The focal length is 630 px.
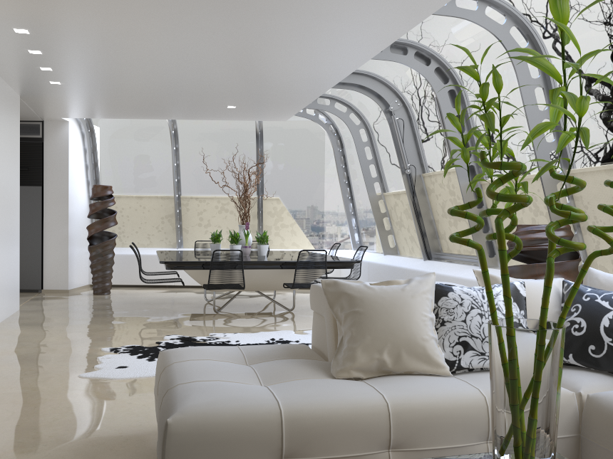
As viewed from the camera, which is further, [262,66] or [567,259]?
[262,66]

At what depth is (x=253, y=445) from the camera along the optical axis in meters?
2.47

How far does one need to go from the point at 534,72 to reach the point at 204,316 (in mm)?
4911

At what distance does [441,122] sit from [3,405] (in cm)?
528

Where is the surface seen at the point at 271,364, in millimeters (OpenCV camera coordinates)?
(-180, 694, 3233)

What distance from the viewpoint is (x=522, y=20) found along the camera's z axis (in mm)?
5588

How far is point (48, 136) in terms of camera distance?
1073cm

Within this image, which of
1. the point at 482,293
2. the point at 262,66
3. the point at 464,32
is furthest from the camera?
the point at 262,66

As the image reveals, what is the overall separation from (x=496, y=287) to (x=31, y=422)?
2824mm

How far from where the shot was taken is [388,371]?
304cm

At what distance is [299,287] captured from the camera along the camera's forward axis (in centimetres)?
753

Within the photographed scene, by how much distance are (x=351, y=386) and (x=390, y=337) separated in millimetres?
338

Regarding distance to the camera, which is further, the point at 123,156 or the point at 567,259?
the point at 123,156

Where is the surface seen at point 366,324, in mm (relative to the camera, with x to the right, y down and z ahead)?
(293, 460, 3057)

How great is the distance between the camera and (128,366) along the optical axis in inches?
207

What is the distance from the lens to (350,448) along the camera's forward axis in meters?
2.56

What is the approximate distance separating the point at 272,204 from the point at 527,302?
346 inches

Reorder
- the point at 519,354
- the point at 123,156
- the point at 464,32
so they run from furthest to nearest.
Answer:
the point at 123,156 > the point at 464,32 > the point at 519,354

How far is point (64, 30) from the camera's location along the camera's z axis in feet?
18.6

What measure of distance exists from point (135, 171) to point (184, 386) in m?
9.61

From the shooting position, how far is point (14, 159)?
8330 millimetres

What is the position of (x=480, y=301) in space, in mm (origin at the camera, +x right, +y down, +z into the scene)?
(892, 368, 3212)

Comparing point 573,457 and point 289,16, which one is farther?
point 289,16
